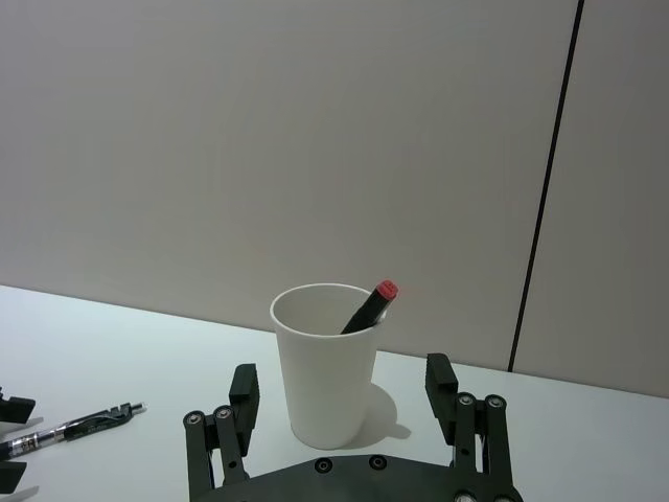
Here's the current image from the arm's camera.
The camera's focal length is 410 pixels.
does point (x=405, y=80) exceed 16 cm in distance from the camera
Yes.
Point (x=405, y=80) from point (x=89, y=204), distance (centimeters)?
~40.1 cm
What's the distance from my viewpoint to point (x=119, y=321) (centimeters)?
It's 50.3 cm away.
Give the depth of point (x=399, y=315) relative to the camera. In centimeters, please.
The depth is 42.7 cm.
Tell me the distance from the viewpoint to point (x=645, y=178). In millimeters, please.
That's 317 mm.
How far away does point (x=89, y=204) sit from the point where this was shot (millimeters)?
Its depth is about 501 mm.
